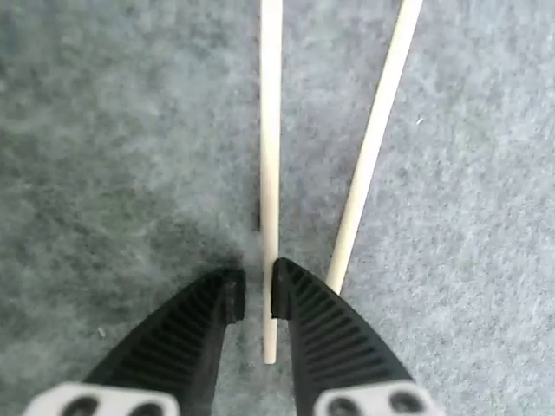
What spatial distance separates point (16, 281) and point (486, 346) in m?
0.22

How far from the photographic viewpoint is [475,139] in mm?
170

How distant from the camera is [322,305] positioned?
10.8 cm

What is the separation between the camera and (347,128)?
143 millimetres

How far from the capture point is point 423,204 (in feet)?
0.55

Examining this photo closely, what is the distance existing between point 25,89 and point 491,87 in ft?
0.56

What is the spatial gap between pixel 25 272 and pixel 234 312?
0.195ft

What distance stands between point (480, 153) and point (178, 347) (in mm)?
150

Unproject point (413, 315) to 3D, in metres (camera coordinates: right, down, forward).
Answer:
(0.063, 0.050, 0.179)

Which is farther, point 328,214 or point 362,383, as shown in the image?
point 328,214

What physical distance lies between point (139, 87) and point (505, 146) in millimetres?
158

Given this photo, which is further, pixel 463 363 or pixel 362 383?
pixel 463 363

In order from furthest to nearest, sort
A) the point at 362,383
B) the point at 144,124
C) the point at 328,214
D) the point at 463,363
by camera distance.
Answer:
1. the point at 463,363
2. the point at 328,214
3. the point at 144,124
4. the point at 362,383

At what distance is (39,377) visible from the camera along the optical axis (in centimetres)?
11.7

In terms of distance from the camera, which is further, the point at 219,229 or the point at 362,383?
the point at 219,229

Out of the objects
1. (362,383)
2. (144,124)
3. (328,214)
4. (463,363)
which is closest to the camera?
(362,383)

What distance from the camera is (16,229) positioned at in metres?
0.11

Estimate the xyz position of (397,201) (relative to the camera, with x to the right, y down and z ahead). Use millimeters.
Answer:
(50, -1, 160)

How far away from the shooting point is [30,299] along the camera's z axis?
113 mm

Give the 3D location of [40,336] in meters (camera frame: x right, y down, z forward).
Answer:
(-0.068, 0.039, 0.116)

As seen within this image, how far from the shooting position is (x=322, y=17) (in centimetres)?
12.9

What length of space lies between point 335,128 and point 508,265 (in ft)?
0.42

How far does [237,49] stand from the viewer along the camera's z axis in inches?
4.78
